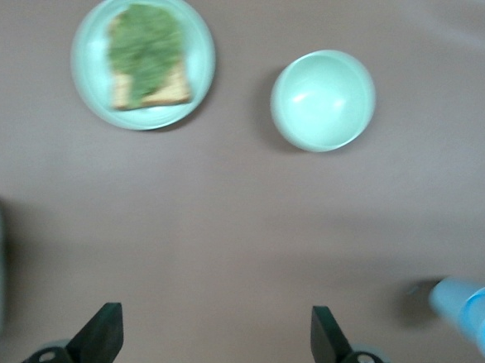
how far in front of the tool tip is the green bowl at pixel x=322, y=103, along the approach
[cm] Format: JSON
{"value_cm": 33.9}

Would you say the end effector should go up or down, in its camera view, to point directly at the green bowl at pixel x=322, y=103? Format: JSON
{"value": "up"}

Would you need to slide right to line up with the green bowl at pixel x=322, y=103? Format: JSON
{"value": true}

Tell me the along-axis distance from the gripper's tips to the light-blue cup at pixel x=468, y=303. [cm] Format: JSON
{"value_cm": 26.6}

